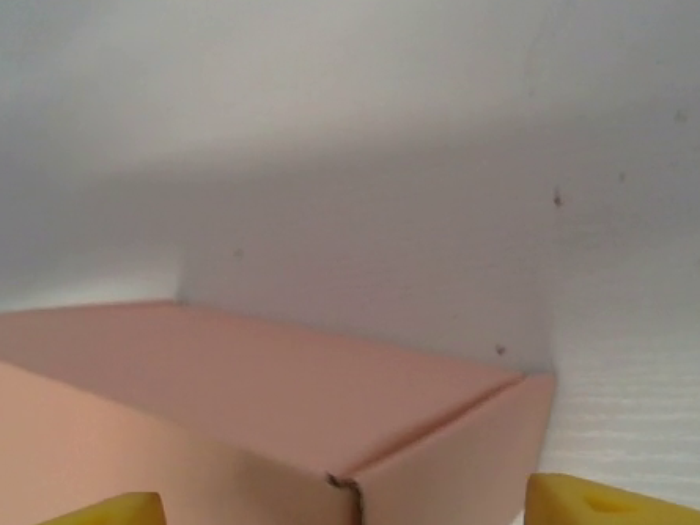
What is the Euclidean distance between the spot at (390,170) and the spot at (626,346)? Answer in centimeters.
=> It comes to 9.0 centimeters.
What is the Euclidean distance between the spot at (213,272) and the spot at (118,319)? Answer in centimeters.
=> It comes to 5.6 centimeters.
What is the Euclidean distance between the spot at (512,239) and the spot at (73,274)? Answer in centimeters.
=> It comes to 21.2 centimeters.
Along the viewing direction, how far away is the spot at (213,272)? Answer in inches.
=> Close to 9.7 inches.
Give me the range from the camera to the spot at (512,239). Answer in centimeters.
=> Its depth is about 18.5 centimeters.
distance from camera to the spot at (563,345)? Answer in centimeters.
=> Somewhere near 17.6 centimeters.
